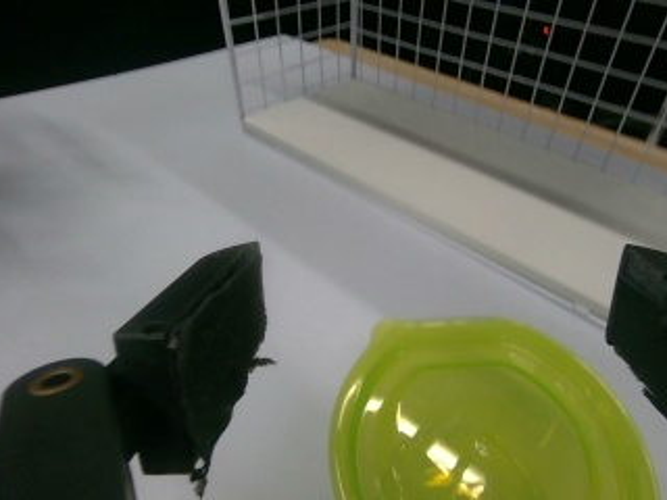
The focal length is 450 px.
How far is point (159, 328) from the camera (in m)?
0.064
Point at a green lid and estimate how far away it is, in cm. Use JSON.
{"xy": [478, 417], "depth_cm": 16.0}
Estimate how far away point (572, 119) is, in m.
0.491
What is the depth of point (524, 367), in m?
0.173
